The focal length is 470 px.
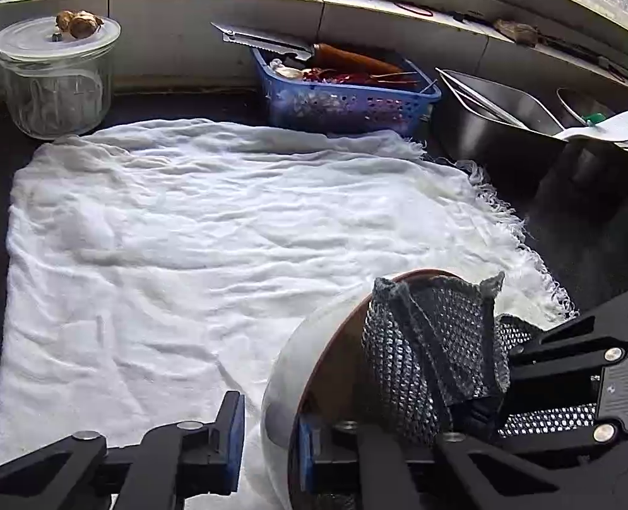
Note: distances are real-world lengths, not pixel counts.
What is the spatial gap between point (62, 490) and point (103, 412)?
148 millimetres

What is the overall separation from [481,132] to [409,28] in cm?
14.6

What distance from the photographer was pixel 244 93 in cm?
44.7

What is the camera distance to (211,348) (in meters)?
0.24

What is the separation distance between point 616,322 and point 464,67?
1.380ft

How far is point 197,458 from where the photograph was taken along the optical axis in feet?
0.30

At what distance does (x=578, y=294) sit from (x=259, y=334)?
0.26 m

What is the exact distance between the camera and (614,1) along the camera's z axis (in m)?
0.60

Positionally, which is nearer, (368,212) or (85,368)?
(85,368)

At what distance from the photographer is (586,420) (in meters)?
0.13

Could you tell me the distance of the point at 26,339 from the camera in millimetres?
209

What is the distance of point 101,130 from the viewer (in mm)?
345

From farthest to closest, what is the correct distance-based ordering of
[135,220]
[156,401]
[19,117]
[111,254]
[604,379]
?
[19,117] → [135,220] → [111,254] → [156,401] → [604,379]

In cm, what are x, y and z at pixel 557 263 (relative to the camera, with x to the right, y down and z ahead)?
(20.6, 0.4, 36.1)

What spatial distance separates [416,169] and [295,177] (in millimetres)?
109

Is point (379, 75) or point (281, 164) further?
point (379, 75)

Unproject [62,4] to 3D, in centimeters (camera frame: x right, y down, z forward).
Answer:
(-21.8, -23.2, 33.9)

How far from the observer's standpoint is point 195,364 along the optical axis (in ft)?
0.75

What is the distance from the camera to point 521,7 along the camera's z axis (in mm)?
524

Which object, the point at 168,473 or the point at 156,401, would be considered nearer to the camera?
the point at 168,473

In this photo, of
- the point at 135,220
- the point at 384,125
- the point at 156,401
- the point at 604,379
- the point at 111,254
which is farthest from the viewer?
the point at 384,125

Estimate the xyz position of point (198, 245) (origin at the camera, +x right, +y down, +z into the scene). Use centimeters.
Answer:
(-7.0, -0.6, 28.4)

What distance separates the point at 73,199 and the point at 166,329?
0.406 ft
